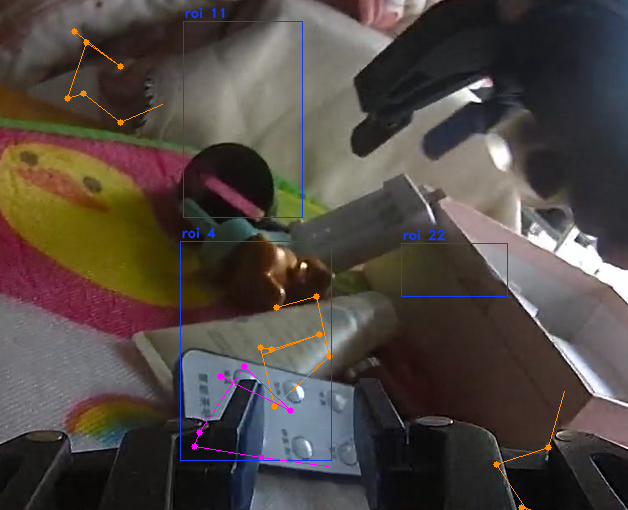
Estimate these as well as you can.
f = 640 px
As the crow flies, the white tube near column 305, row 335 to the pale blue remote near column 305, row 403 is 1.5 in.
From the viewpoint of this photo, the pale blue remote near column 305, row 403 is 8.8 in away.
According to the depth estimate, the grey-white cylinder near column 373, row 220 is 13.9 in from the camera.
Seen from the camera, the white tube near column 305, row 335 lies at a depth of 10.1 in.
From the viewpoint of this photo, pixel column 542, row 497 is 3.6 in away.
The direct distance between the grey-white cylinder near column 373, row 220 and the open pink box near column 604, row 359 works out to 8.9 in.
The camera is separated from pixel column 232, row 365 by 8.4 in.
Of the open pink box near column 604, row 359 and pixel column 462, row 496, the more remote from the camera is the open pink box near column 604, row 359.
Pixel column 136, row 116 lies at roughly 16.0 in from the camera.
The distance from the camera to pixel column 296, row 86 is 17.7 in.
